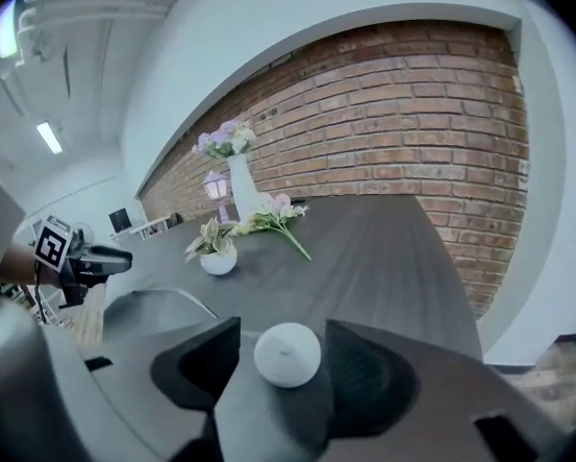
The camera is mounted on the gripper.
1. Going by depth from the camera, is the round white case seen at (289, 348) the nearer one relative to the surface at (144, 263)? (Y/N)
Y
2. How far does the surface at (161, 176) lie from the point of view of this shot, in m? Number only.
1.659
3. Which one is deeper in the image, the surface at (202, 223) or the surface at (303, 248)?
surface at (202, 223)
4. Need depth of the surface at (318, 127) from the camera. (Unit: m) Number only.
0.599
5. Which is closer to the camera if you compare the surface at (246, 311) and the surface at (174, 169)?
surface at (246, 311)
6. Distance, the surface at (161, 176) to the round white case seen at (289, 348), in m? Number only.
2.391
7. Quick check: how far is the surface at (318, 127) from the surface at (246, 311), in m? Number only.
0.704
